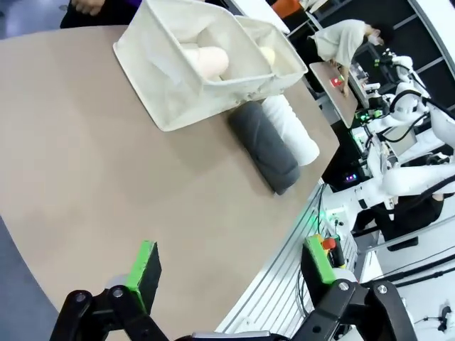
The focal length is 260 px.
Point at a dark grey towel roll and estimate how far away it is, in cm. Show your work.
Location: (274, 160)
Edges: (239, 107), (291, 185)
Size in the image = sqrt((291 - 239)**2 + (185 - 107)**2) = 94 px
True size ~ 20.5 cm
Depth = focal length * true size / size in the image = 260 * 20.5 / 94 = 56.7 cm
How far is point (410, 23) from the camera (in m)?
2.763
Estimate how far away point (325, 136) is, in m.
1.021
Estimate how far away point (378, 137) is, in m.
2.522
